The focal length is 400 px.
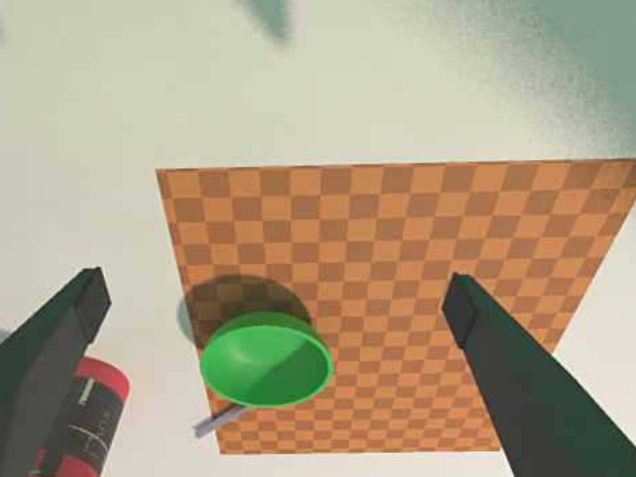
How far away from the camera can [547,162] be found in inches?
8.15

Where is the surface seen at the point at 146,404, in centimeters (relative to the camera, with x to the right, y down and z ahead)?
(-13.6, 13.0, 31.7)

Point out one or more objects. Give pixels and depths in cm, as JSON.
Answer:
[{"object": "bowl", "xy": [266, 360], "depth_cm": 28.3}, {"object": "bottle", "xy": [73, 453], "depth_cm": 23.7}, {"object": "hex key", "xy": [221, 419], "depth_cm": 32.5}]

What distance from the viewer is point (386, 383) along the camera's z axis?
315mm

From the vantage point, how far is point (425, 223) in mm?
225

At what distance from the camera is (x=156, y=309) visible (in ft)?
0.831

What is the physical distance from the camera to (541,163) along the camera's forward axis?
0.680 ft

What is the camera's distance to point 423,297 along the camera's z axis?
0.855ft

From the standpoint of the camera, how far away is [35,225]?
0.208 meters

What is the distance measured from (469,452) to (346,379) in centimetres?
16.2

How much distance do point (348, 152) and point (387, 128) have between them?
0.070ft

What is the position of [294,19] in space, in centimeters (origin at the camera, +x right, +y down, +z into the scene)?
(-1.0, -8.9, 15.7)

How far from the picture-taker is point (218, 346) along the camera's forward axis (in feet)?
0.857
